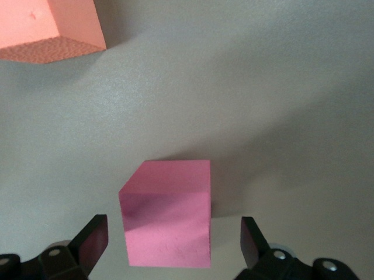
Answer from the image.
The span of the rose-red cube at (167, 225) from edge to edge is 6.0 centimetres.
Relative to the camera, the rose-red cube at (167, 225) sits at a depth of 15.1 centimetres.
